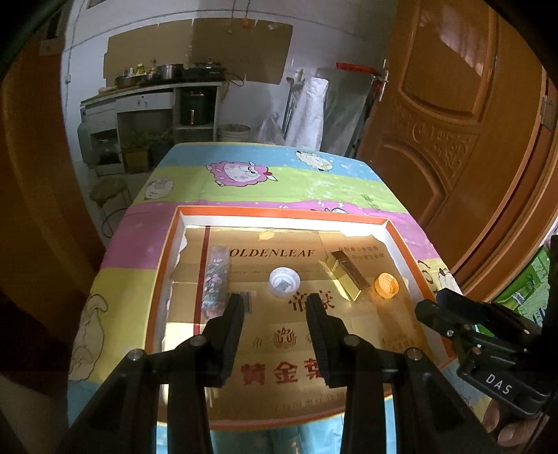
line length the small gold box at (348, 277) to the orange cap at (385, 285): 5.4 cm
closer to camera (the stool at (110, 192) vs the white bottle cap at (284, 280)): the white bottle cap
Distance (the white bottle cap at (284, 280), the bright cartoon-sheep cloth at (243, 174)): 24.7 cm
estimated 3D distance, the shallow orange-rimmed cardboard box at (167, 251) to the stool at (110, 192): 107.3 cm
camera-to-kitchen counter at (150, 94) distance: 103.1 cm
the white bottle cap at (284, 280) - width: 3.1 cm
